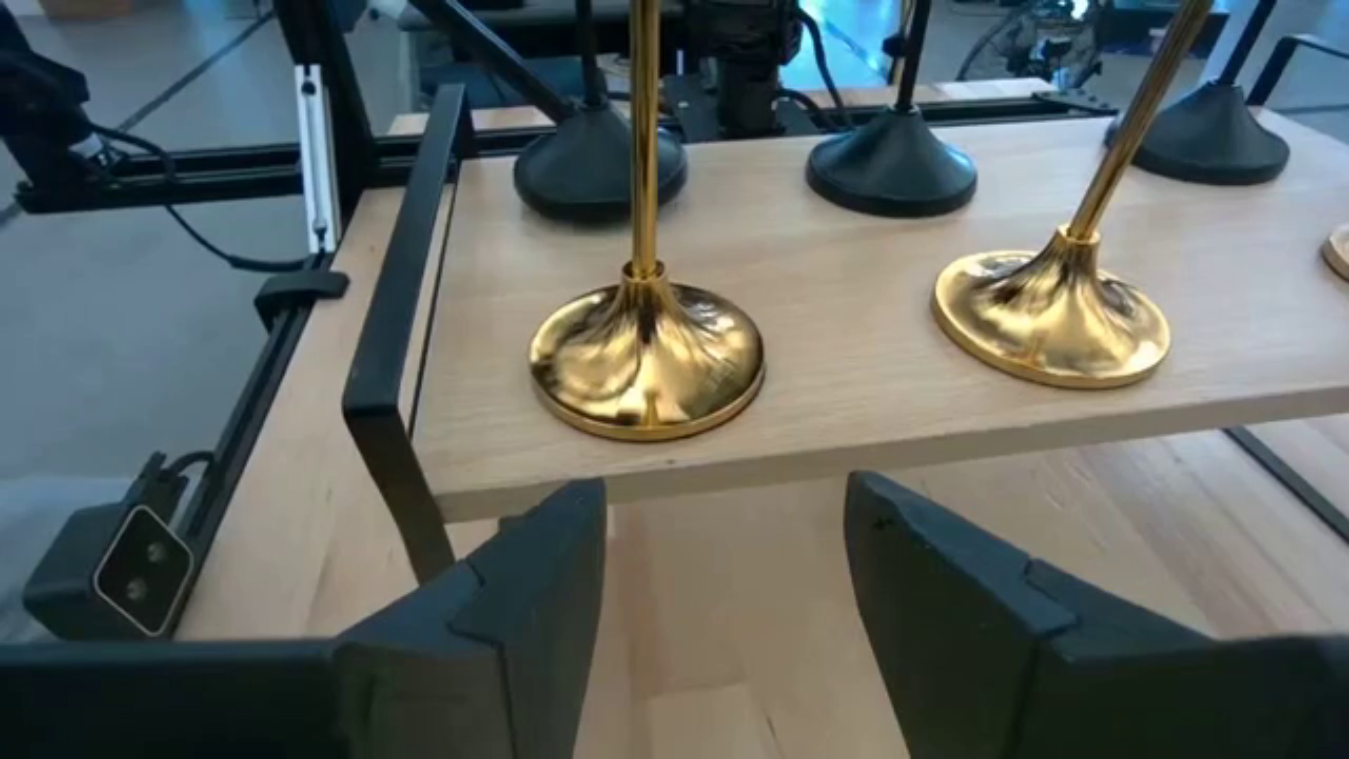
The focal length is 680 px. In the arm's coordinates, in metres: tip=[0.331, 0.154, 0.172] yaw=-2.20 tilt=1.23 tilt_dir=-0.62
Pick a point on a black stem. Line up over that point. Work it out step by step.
Black stem: at (1234, 62)
Where the gripper would land: (726, 644)
Offset right in the image ≈ 0.250 m
Offset up in the image ≈ 0.263 m
Image right, in the arm's axes = (cos(yaw), sin(yaw)) = (cos(-2.20), sin(-2.20)) = (-0.589, -0.808)
Image up, in the arm's axes = (-sin(yaw), cos(yaw)) = (0.808, -0.589)
Move = offset right · image right + offset up · image up = 0.250 · (-0.589, -0.808) + 0.263 · (0.808, -0.589) = (0.065, -0.357) m
Goal = tip + move = (0.331, 0.154) + (0.065, -0.357) = (0.396, -0.203) m
Length of the move = √(0.065² + (-0.357)²) = 0.363 m
Lined up before the move (within 0.02 m)? 0.363 ≥ 0.02, so no
